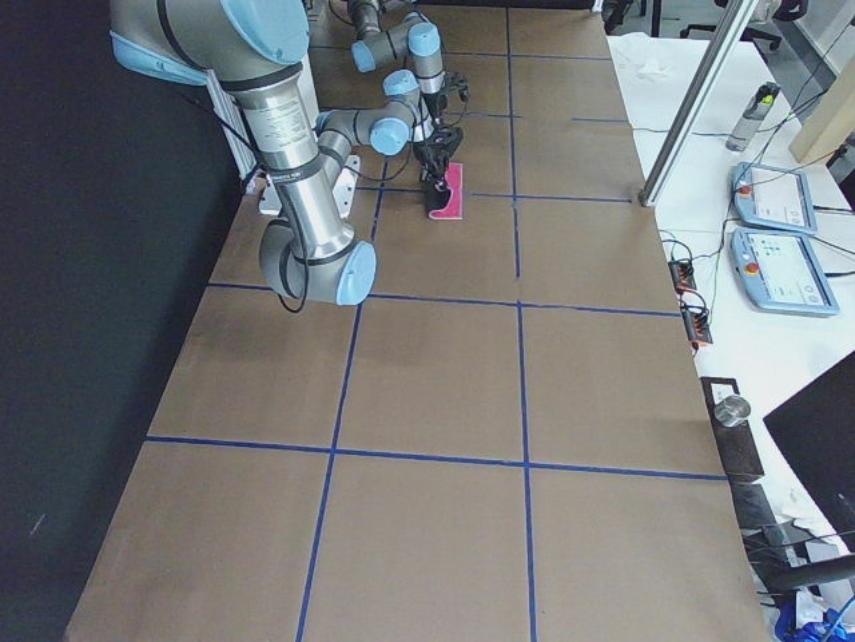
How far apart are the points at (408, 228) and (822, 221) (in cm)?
130.2
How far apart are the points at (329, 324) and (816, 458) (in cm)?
102.2
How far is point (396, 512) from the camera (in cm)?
95.5
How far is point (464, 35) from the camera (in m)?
2.04
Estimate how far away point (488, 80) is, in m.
1.82
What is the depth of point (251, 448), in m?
1.03
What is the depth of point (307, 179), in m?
0.75
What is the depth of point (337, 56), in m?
1.93
